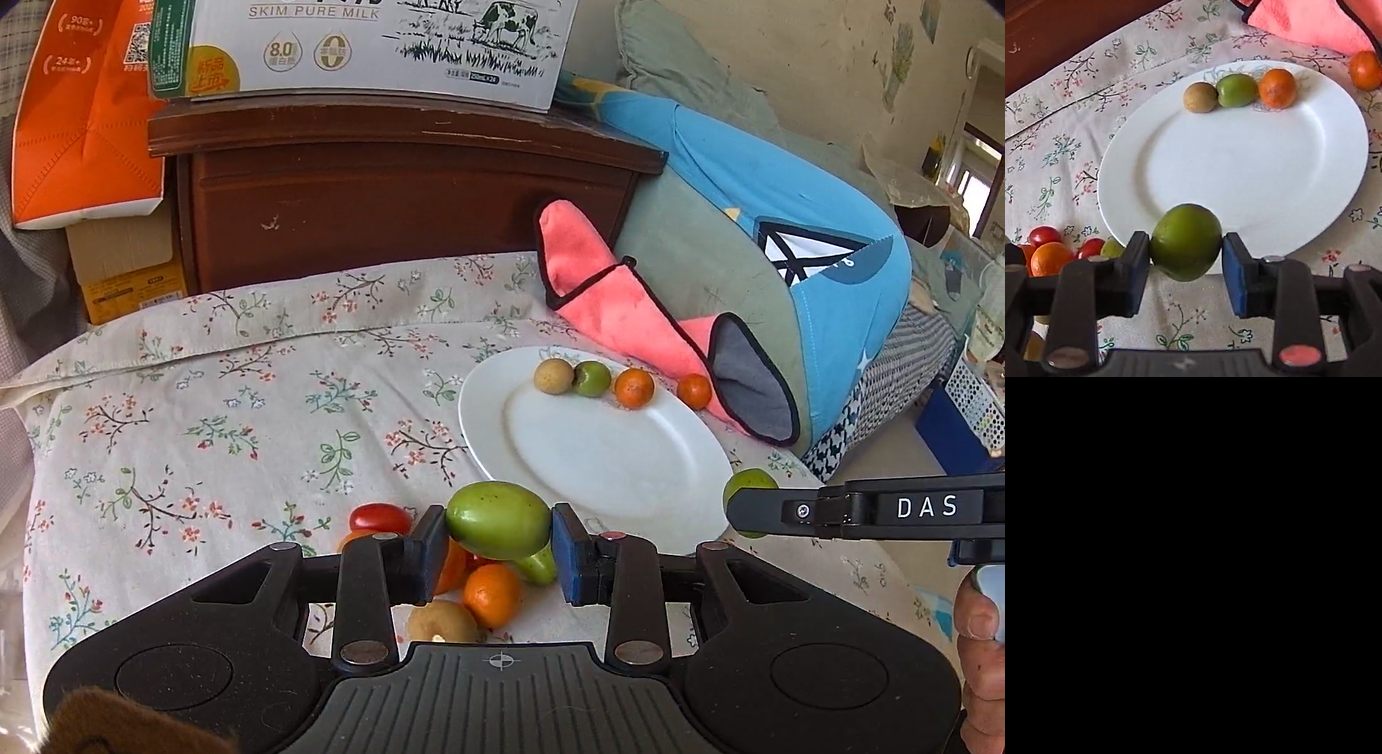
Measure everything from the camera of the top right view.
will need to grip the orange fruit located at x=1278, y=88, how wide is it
3.1 centimeters.

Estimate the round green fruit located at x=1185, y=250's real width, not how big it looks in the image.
2.5 centimeters.

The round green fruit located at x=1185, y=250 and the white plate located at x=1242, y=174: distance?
15.2 centimeters.

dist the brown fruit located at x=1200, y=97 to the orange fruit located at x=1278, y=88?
6.6 centimeters.

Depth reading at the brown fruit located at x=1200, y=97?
32.4 centimeters.

